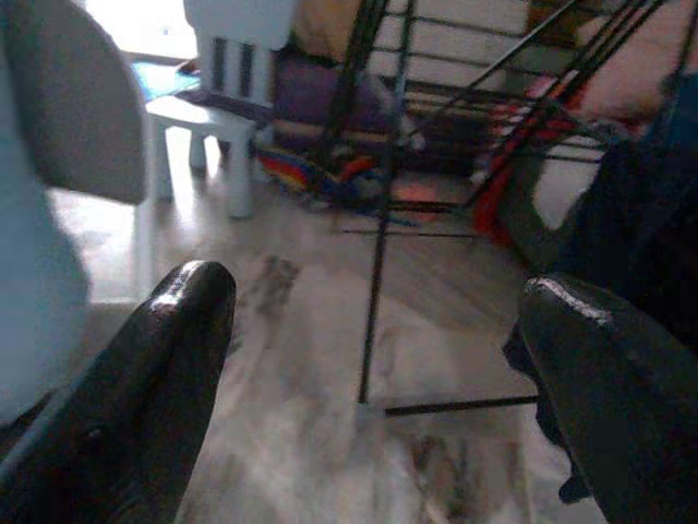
### Is it pixel (226, 509) or pixel (652, 385) that's closer to the camera?
pixel (652, 385)

### Is it pixel (89, 320) or pixel (396, 466) that's closer to the camera?
pixel (89, 320)

### Is it pixel (267, 483) or pixel (360, 57) that's closer to the camera?
pixel (267, 483)

